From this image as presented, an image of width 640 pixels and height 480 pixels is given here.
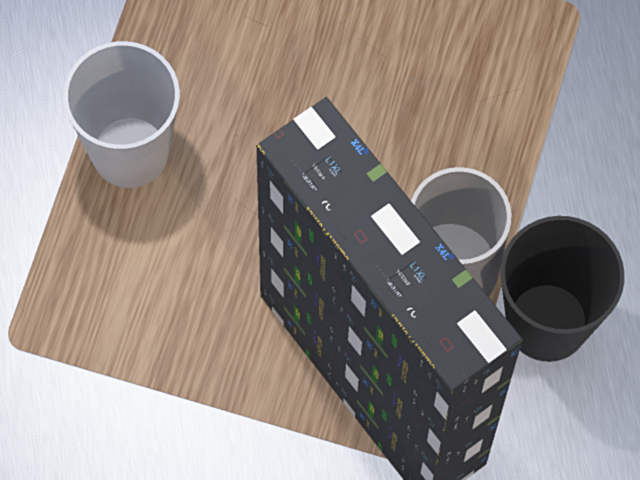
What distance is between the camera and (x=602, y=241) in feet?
5.90

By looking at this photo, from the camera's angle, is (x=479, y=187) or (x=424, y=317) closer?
(x=424, y=317)

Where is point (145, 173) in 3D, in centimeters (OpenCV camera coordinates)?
(-12.5, -4.8, 188.6)

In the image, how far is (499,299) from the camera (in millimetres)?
1892

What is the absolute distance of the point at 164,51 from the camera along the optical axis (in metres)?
1.95

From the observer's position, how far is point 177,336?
1.88 meters

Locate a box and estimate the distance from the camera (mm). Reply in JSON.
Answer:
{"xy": [379, 300], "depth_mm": 1575}

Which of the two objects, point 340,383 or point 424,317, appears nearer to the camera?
point 424,317

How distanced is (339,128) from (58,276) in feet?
1.18

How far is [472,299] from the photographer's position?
1.57m

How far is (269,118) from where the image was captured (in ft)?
6.35

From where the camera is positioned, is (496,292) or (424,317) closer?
(424,317)

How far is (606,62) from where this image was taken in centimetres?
195.5

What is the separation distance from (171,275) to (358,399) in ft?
0.59

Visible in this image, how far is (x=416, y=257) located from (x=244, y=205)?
0.35 m

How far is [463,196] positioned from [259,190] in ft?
0.73

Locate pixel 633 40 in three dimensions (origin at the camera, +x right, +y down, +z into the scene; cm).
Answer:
(23.4, -14.9, 196.1)

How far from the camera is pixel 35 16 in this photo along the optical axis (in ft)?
6.43
